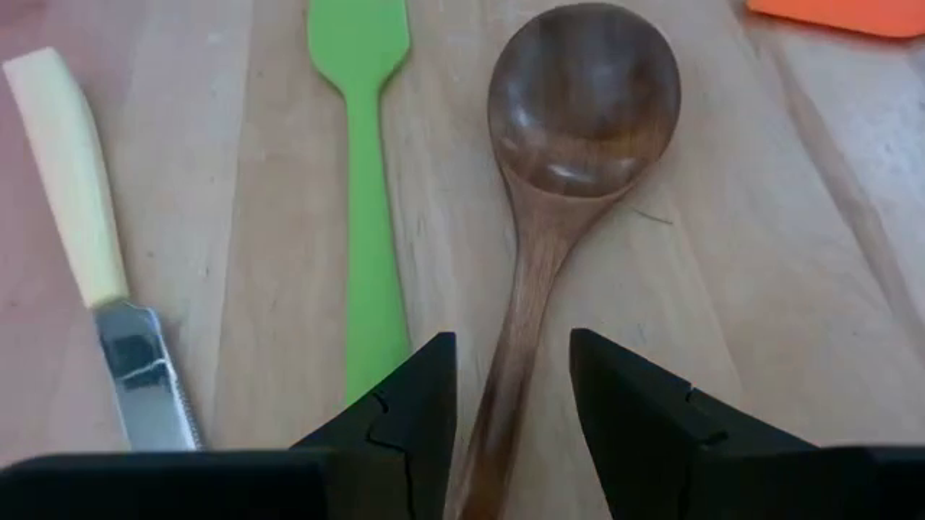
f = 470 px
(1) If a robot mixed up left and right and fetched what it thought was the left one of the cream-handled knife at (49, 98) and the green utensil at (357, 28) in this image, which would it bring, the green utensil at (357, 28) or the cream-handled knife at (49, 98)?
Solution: the green utensil
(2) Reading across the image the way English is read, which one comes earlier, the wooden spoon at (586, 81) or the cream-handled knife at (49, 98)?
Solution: the cream-handled knife
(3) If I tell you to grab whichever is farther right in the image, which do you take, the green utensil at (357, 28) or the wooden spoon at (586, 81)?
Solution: the wooden spoon
